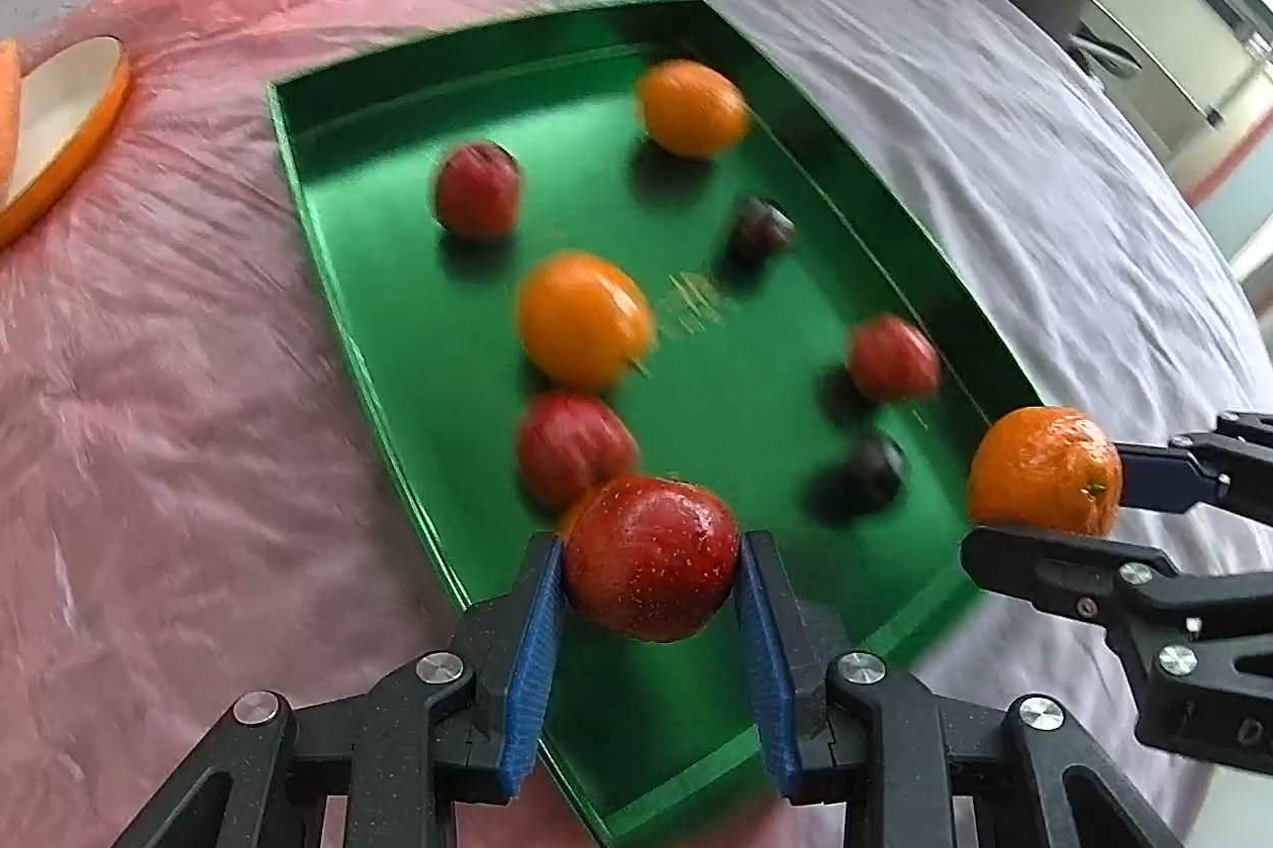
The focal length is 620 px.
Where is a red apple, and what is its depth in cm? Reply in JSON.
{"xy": [650, 558], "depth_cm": 10.5}
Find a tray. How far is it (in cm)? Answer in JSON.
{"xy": [740, 404], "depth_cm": 21.6}
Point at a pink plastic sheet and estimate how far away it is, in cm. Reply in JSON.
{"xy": [116, 504], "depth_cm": 15.3}
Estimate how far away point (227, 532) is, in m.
0.160
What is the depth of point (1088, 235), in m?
0.295
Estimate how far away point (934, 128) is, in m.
0.299
